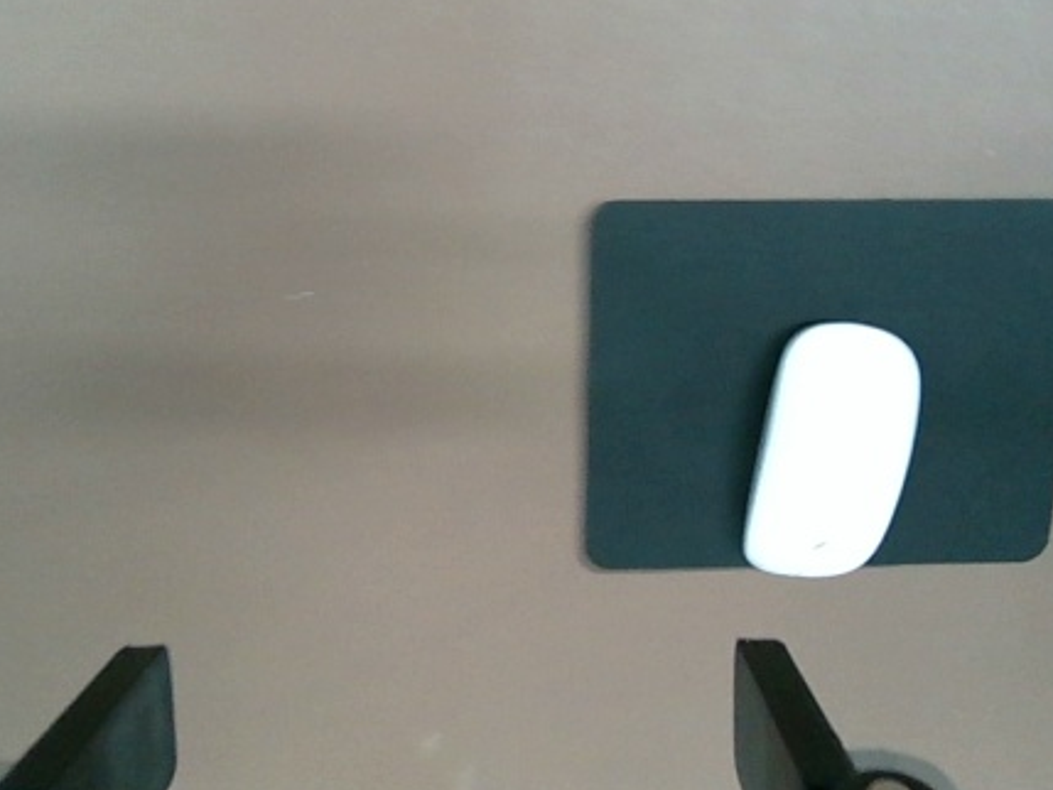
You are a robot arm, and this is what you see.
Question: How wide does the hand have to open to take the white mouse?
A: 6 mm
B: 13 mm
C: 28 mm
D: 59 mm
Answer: D

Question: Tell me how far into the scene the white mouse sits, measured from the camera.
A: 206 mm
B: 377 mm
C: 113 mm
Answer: B

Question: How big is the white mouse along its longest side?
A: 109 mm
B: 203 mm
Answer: A

